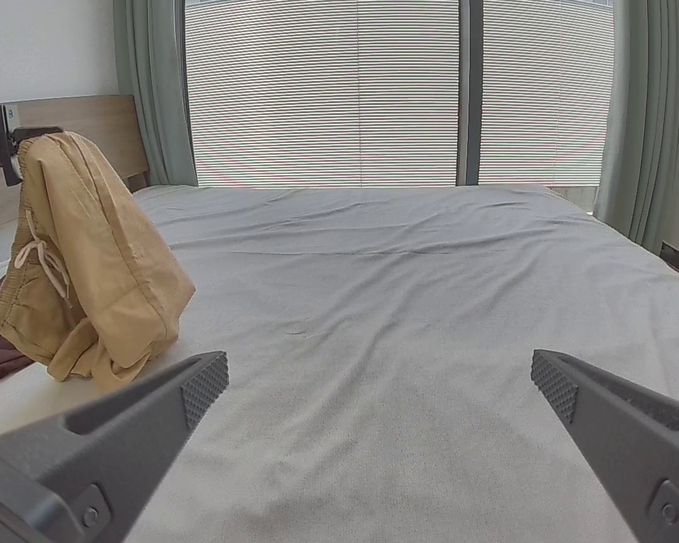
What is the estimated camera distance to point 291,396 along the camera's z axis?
1.536 feet

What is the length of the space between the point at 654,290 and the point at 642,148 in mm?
1084

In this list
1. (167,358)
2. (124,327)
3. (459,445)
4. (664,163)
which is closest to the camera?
(459,445)

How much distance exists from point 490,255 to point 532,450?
54.0 centimetres

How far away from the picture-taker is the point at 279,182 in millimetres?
1607

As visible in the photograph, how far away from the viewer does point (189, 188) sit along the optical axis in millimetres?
1505

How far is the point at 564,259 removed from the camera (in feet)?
2.349

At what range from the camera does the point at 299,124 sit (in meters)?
1.471

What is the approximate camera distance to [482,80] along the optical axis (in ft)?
3.821

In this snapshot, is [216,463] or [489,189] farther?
[489,189]

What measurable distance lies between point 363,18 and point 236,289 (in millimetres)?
1318

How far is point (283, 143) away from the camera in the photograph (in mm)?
1520

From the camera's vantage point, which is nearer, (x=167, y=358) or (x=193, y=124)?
(x=167, y=358)

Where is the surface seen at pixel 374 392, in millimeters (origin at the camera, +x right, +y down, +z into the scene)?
(46, 170, 458)

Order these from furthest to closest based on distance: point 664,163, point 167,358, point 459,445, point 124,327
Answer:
point 664,163, point 167,358, point 124,327, point 459,445

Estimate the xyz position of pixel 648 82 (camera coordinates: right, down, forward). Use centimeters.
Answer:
(142.6, -78.3, 92.6)

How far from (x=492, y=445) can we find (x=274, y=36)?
1677mm

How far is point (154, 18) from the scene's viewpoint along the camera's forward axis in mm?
1114

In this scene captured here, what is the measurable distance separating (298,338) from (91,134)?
4.269ft

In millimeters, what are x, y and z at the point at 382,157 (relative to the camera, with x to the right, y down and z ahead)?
(204, -551, 1511)

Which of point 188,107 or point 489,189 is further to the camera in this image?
point 188,107

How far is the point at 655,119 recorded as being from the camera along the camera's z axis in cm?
97.0

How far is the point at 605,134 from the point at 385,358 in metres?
1.548
